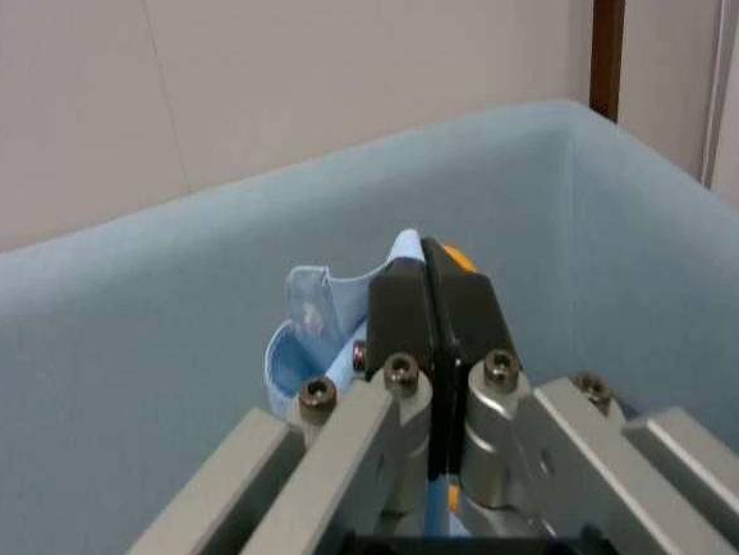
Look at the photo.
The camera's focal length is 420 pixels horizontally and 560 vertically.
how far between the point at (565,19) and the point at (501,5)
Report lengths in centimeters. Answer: about 13.8 cm
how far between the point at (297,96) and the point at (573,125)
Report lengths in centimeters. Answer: about 43.6 cm
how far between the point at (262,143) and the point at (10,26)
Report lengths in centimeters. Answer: about 26.1 cm
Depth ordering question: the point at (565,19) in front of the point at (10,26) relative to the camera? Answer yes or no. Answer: no
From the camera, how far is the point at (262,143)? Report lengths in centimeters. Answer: about 55.4 cm
